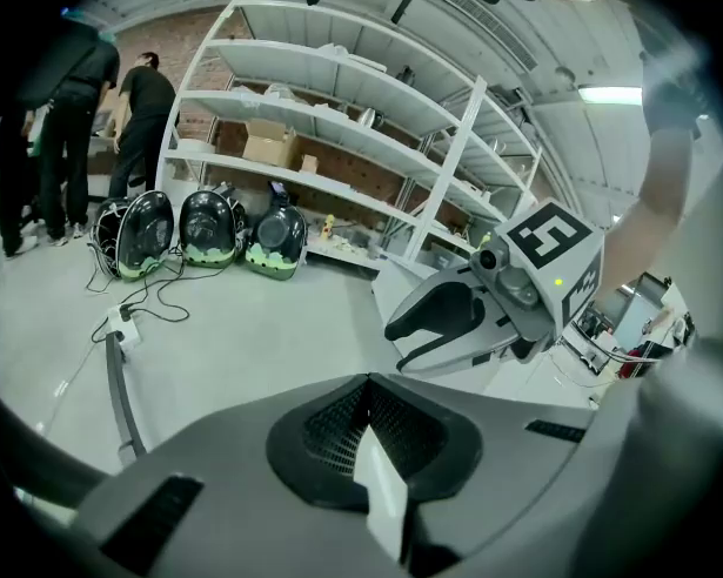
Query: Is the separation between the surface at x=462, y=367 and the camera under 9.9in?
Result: yes
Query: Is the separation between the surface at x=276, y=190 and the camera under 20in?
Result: no
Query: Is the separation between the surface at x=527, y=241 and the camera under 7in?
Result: yes
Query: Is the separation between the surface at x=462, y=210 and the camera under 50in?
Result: no
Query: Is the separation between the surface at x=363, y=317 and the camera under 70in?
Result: yes
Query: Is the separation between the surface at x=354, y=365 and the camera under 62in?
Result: yes
